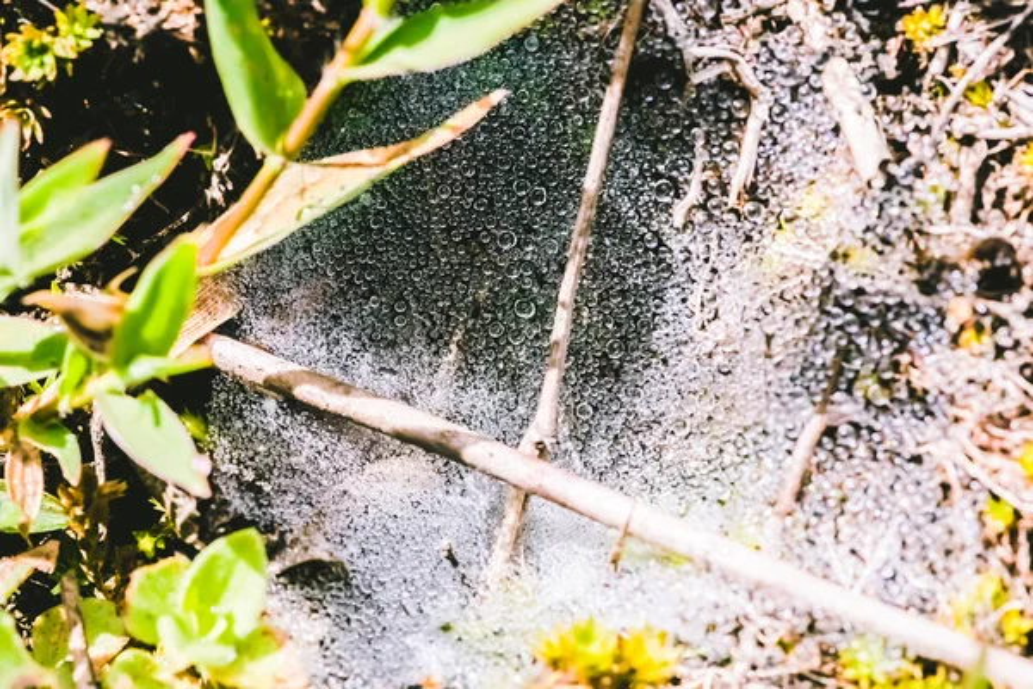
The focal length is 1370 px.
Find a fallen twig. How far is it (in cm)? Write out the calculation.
Position in the image: (806, 446)
Opposite edges: (779, 515), (841, 357)
Size in the image = √((841 - 779)² + (515 - 357)²) = 170 px
Actual size ≈ 2.6 cm
Depth = focal length × actual size / size in the image = 1370 × 2.6 / 170 = 21.0 cm
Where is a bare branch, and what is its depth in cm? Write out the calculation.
Position in the image: (854, 117)
Opposite edges: (832, 59), (877, 176)
Size in the image = √((877 - 832)² + (176 - 59)²) = 125 px
Actual size ≈ 1.9 cm
Depth = focal length × actual size / size in the image = 1370 × 1.9 / 125 = 20.8 cm
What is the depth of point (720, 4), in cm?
21.7
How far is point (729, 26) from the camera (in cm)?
21.7
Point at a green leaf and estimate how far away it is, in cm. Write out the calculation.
Position in the image: (336, 185)
Opposite edges: (209, 267), (505, 92)
Size in the image = √((505 - 209)² + (267 - 92)²) = 344 px
Actual size ≈ 4.9 cm
Depth = focal length × actual size / size in the image = 1370 × 4.9 / 344 = 19.5 cm
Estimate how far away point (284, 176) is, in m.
0.198
